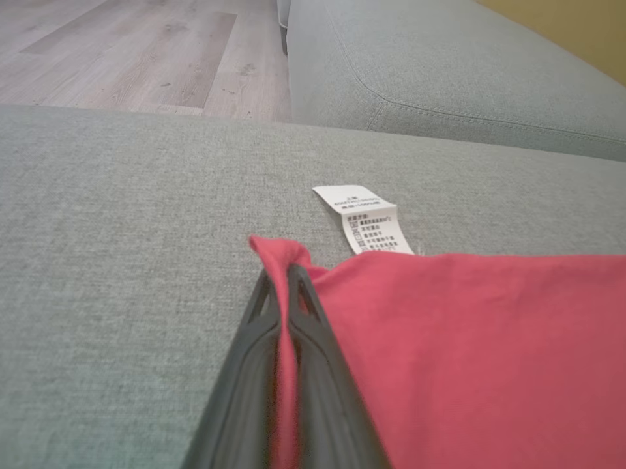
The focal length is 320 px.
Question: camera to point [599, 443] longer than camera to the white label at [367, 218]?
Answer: no

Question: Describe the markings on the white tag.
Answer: The white tag has lines of small, dark printed text.

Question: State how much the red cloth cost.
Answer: Can't tell from the photo.

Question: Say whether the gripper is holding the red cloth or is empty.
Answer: The gripper is holding an edge of the red cloth between its jaws.

